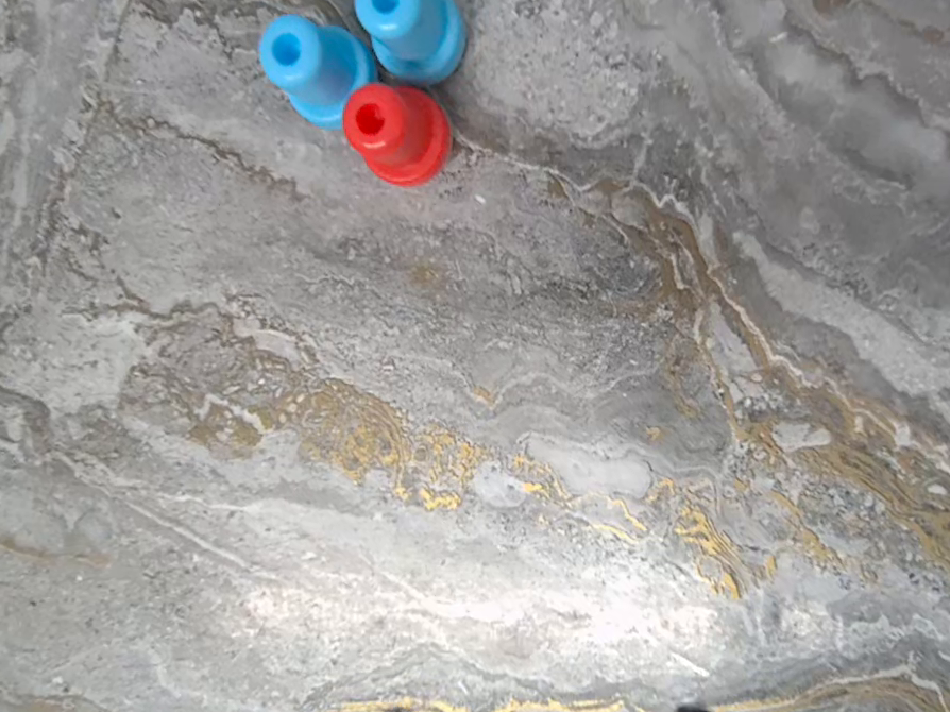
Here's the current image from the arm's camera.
the red cap at 400,130 width across ... 3.1 centimeters.
the red cap at 400,130 distance to camera ... 18.4 centimeters.
